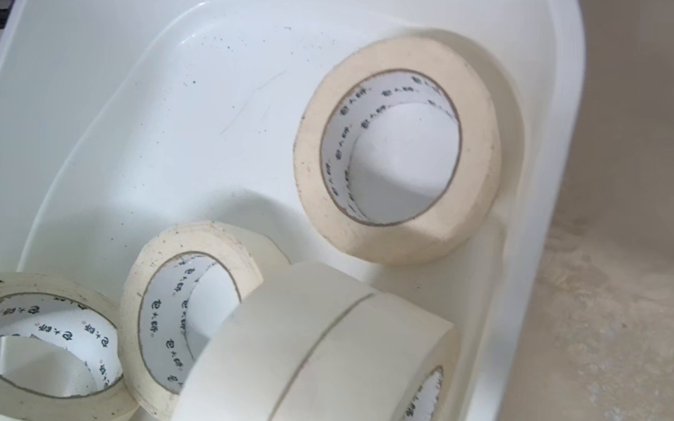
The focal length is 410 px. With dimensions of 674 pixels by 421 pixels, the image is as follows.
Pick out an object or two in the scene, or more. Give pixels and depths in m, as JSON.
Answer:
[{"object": "box", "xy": [555, 74], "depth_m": 0.142}]

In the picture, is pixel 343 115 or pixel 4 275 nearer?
pixel 343 115

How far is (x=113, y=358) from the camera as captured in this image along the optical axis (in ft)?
1.007

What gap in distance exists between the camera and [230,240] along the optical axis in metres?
0.259

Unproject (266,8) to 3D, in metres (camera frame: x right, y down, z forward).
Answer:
(-0.047, -0.134, 0.319)

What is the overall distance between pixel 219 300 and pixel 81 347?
0.339 ft

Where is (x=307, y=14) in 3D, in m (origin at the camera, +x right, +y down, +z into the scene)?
(-0.017, -0.126, 0.303)

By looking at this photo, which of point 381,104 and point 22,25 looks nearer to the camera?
point 381,104

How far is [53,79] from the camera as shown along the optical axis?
30.8cm

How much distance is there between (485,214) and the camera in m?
0.210

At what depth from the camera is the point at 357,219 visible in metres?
0.226

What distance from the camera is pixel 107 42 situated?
12.78 inches

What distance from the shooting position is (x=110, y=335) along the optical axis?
0.311 m

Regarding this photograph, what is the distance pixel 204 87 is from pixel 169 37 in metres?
0.043

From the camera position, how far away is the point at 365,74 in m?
0.238

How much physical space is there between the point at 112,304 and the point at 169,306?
0.187ft

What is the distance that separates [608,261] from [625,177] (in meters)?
0.043

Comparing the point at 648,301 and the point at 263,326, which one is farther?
the point at 648,301
